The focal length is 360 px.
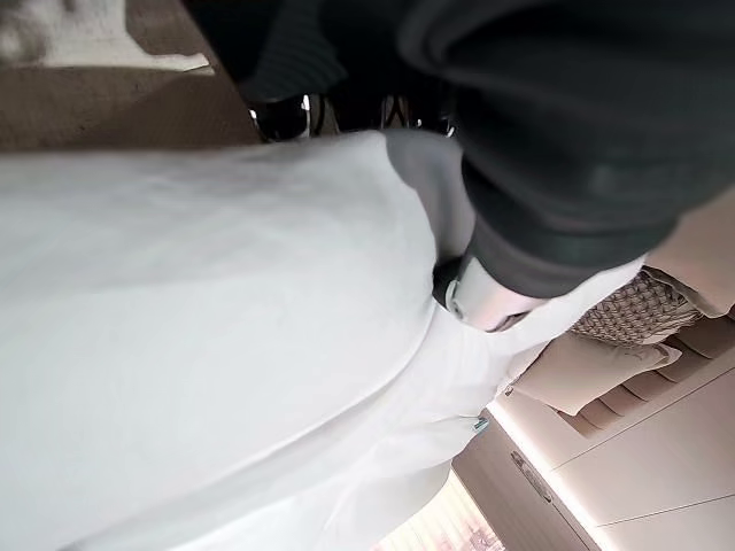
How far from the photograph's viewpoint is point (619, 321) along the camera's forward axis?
45.53 inches

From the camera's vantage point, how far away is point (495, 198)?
0.068 meters

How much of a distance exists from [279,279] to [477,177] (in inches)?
2.20

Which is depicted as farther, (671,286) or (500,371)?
(671,286)

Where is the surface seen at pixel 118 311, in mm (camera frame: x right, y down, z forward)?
(-57, 4, 81)

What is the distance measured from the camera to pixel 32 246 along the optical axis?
72 mm

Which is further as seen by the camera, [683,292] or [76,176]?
[683,292]

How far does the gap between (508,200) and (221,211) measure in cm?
6.8

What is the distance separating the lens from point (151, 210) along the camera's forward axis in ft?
0.276

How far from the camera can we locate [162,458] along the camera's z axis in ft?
0.316

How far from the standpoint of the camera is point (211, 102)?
4.83 inches

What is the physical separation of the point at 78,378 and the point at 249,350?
37 millimetres

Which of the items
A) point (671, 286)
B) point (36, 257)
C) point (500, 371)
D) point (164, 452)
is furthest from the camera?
point (671, 286)

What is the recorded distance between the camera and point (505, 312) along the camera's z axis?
96 millimetres

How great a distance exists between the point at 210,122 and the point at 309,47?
65 mm

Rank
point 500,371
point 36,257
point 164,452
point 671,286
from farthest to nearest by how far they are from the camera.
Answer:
point 671,286
point 500,371
point 164,452
point 36,257

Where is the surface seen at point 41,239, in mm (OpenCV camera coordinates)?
(-68, -11, 73)

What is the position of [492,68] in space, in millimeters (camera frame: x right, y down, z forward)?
(17, -32, 52)

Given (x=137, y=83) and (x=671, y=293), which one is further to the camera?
(x=671, y=293)

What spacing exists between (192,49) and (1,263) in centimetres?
9.3

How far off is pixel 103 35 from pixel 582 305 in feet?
0.660

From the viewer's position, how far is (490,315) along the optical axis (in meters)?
0.098

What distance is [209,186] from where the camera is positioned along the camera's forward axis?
0.091 m
